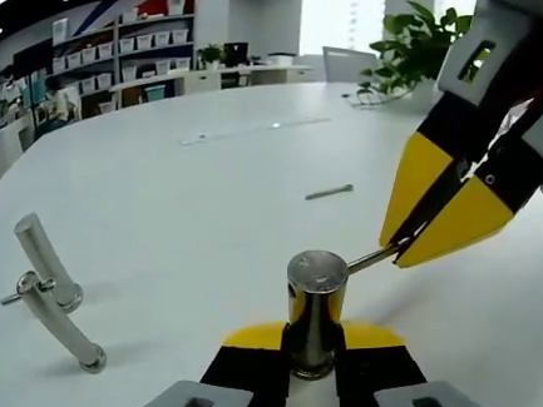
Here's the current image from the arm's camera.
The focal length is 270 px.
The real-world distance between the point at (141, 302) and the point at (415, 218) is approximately 15.7 centimetres.
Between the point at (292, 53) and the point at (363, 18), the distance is 165.6 centimetres.
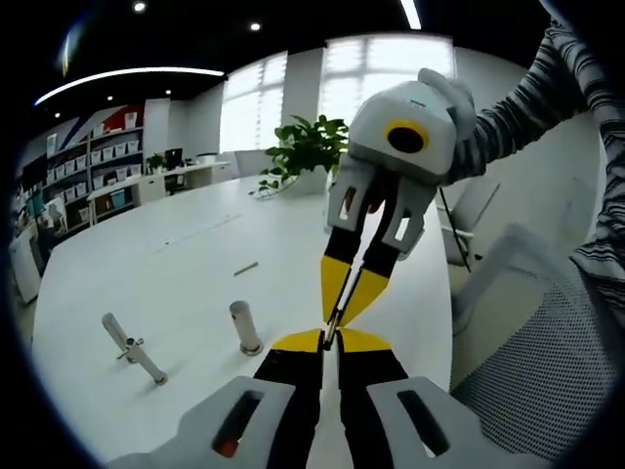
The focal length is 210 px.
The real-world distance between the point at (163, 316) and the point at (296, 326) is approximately 19.2 centimetres.
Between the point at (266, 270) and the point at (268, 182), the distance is 60.7 centimetres.
